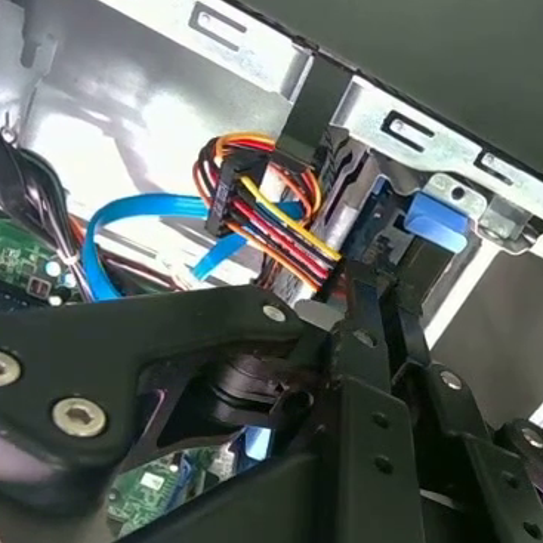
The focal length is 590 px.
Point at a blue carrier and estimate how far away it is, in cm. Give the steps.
Position in the image: (437, 221)
Edges: (408, 209), (467, 237)
Size in pixels = sqrt((467 - 408)^2 + (237 - 209)^2) = 65 px
True size: about 1.7 cm
Depth = focal length * true size / size in pixels = 590 * 1.7 / 65 = 15.4 cm
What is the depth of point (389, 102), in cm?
13.2
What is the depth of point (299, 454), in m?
0.088
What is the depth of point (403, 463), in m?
0.084
